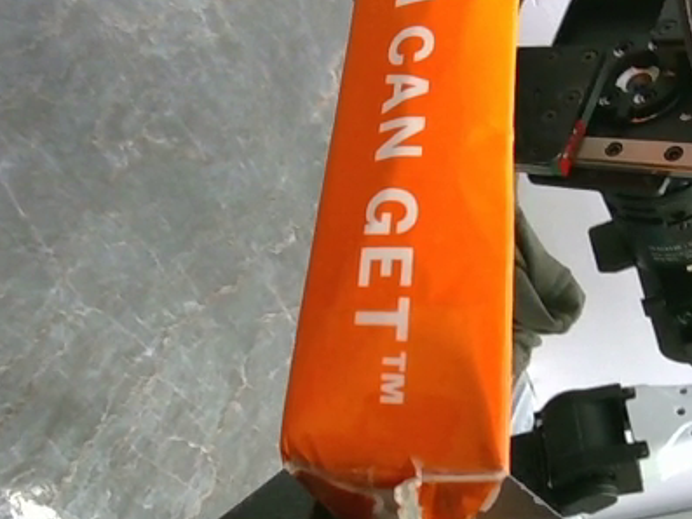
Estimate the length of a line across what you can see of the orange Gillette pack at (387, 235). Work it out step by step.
True span ≈ 2.2 cm
Endpoints: (316, 233), (512, 239)
Span in pixels = √((512 − 316)² + (239 − 233)²) = 196 px
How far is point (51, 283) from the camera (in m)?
0.27
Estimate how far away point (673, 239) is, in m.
0.30
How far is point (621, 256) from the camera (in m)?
0.33
